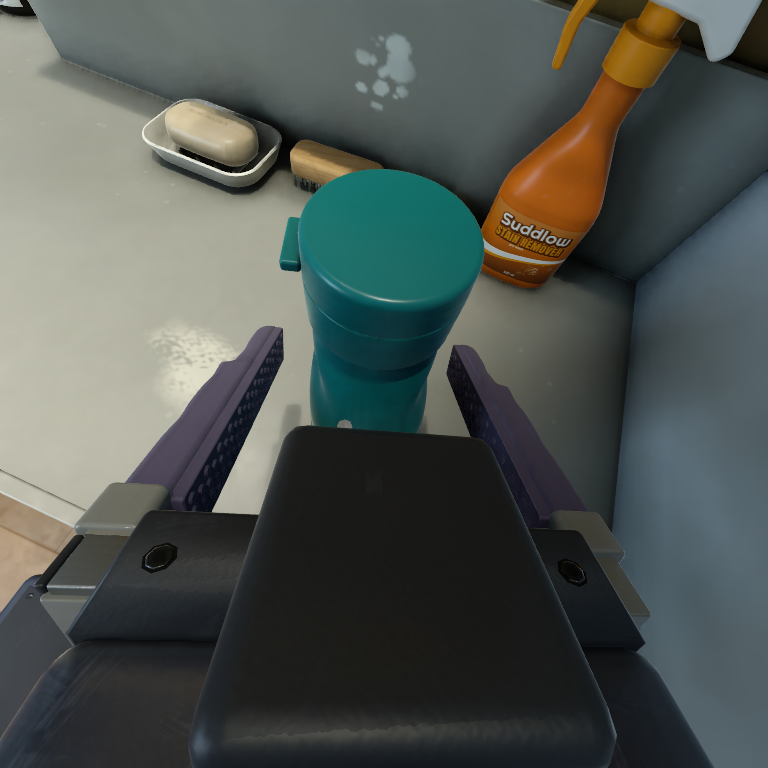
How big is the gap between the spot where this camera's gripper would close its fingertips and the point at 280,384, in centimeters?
13.0

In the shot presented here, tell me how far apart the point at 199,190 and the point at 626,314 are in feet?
1.48

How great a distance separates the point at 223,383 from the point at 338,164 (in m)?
0.31

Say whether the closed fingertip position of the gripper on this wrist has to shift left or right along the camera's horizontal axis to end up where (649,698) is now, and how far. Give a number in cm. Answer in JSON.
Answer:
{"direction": "right", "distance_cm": 4.2}

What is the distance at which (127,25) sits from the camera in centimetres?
34.4

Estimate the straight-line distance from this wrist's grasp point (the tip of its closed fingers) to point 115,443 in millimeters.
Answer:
203

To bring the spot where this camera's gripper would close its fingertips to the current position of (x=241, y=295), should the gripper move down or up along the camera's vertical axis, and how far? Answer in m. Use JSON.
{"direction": "up", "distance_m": 0.062}

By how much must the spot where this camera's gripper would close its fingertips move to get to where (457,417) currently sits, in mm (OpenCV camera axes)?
(68, 43, 111)

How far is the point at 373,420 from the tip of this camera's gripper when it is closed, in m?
0.07

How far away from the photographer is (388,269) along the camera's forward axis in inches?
2.65

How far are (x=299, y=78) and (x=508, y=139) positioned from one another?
8.07 inches

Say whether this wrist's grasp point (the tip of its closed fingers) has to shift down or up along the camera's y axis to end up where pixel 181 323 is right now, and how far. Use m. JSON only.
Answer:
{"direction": "up", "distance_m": 0.034}

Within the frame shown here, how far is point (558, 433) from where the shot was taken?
0.28 metres

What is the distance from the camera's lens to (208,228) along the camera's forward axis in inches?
12.92

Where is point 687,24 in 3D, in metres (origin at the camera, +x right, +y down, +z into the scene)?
(0.195, -0.231, 0.220)

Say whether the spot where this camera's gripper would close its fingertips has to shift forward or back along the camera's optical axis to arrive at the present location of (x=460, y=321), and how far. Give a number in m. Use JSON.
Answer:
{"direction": "forward", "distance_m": 0.151}

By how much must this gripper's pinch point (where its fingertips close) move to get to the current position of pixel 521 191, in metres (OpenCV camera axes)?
(0.115, -0.135, 0.100)

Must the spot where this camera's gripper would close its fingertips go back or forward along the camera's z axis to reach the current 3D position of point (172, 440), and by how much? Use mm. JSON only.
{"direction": "back", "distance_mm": 80}

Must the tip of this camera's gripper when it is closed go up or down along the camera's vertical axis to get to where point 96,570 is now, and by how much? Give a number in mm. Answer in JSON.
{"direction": "down", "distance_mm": 47}

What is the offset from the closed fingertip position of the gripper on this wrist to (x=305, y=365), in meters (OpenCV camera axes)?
(-0.057, 0.001, 0.114)
